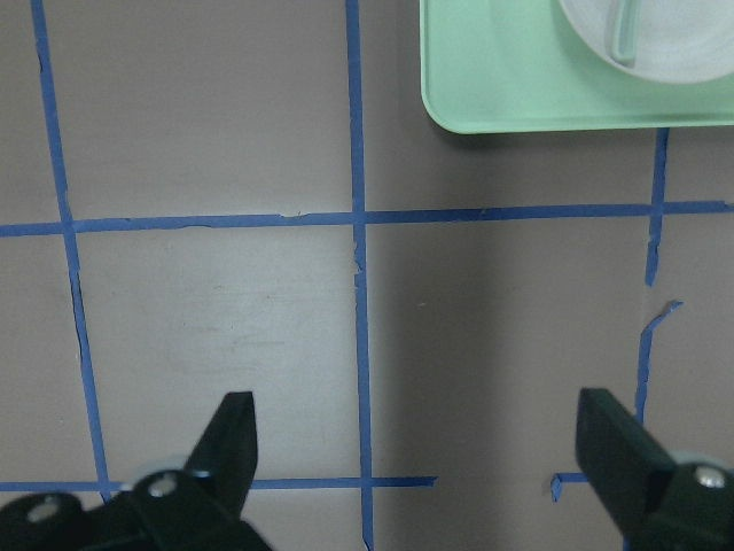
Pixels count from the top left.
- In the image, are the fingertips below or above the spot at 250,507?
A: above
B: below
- A
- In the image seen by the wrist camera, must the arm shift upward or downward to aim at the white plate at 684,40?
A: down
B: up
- B
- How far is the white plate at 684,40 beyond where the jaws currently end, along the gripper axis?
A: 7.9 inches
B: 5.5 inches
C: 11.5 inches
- C
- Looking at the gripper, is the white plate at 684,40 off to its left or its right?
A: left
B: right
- B
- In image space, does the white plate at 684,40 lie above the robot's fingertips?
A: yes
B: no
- A
